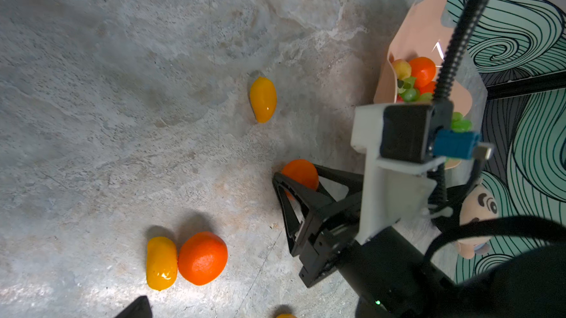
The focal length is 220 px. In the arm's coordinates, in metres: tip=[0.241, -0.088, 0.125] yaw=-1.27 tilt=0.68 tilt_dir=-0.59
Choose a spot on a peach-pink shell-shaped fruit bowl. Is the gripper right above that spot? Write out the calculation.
Peach-pink shell-shaped fruit bowl: pixel (422, 38)
Going straight down, the gripper lands at: (192, 241)
Offset right in the picture ≈ 0.351 m
Offset up in the picture ≈ 0.239 m
Picture right, in the arm's axes = (cos(yaw), sin(yaw)) = (cos(-1.27), sin(-1.27)) = (0.296, -0.955)
Picture up, in the arm's axes = (-sin(yaw), cos(yaw)) = (0.955, 0.296)
Move = offset right × picture right + offset up × picture up = 0.351 × (0.296, -0.955) + 0.239 × (0.955, 0.296) = (0.332, -0.264) m
Goal = tip + move = (0.241, -0.088) + (0.332, -0.264) = (0.573, -0.352) m
Length of the move = √(0.332² + (-0.264)²) = 0.424 m
Lined up (within 0.02 m)? 0.424 ≥ 0.02, so no
